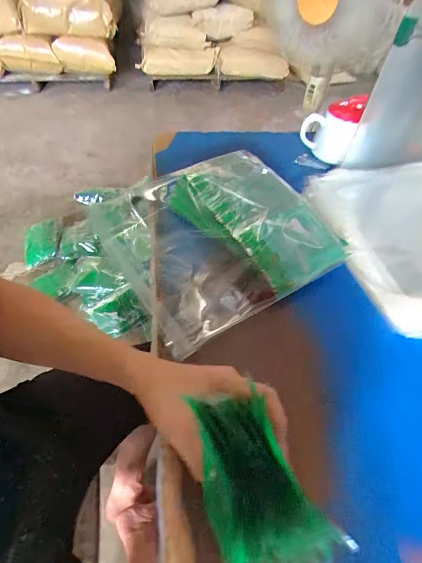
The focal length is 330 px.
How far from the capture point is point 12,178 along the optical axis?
1777 millimetres

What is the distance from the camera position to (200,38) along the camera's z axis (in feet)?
6.37

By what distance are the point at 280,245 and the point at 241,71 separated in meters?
2.14

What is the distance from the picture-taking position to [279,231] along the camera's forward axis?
0.45 meters

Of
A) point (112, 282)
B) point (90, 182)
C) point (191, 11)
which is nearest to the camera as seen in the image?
point (112, 282)

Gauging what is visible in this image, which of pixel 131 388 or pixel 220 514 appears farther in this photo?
pixel 131 388

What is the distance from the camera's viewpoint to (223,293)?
0.45 m

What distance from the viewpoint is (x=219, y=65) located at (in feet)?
7.26

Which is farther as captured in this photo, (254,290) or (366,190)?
(366,190)

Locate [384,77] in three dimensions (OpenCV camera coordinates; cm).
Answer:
(25.7, -30.2, 48.5)

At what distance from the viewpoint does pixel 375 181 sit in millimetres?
582

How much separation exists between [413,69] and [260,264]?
1.241 feet

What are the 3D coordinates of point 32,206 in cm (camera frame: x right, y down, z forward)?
(-87.4, -36.8, 160.6)

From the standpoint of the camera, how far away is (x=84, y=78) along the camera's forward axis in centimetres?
232.5

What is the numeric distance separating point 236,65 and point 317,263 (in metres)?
2.10

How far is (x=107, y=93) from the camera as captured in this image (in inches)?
82.07

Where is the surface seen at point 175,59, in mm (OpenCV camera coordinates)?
(-265, -1658, 2447)

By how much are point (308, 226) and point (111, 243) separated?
101.5cm

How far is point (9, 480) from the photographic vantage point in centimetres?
40.4

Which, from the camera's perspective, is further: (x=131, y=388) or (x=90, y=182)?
(x=90, y=182)

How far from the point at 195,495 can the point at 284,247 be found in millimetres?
306

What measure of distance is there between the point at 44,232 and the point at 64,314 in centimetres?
119.5

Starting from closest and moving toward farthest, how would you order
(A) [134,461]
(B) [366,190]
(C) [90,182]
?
(B) [366,190], (A) [134,461], (C) [90,182]
